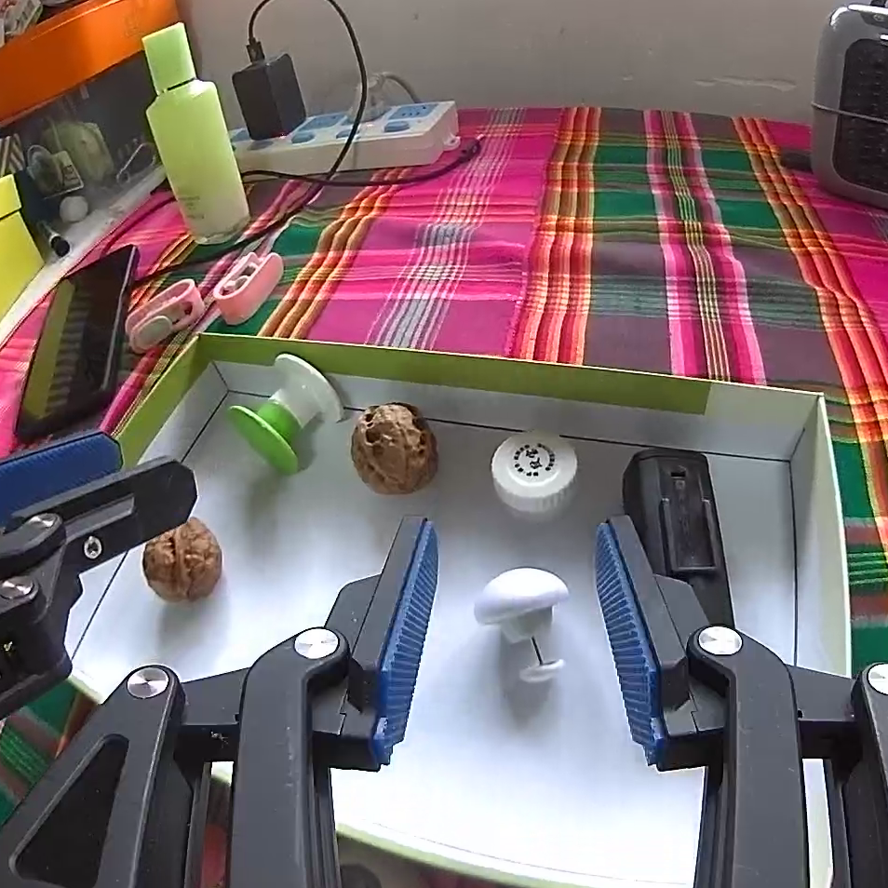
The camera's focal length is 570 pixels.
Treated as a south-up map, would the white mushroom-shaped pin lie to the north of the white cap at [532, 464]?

Yes

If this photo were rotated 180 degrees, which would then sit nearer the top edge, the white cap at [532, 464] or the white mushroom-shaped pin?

The white mushroom-shaped pin

